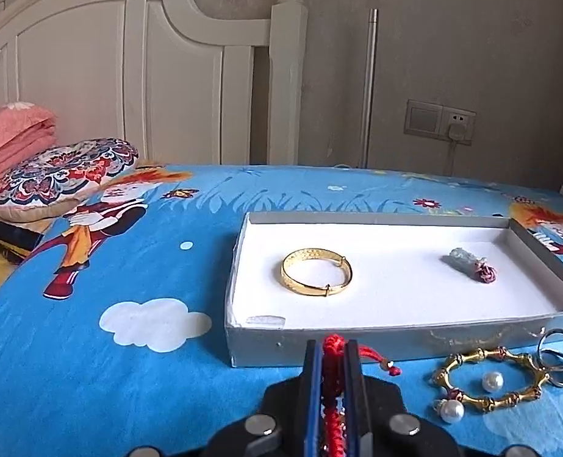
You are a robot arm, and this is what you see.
Estimate how far from the lens pixel (504, 427) is. [m] -> 0.169 m
Taking pixel (201, 278) as the closer one, how much farther is pixel (548, 208), in m? -> 0.191 m
In terms of distance from the camera, does pixel (541, 404) exceed pixel (365, 220)? -> No
At what distance from the camera does pixel (551, 105) appear, in m? -> 0.752 m
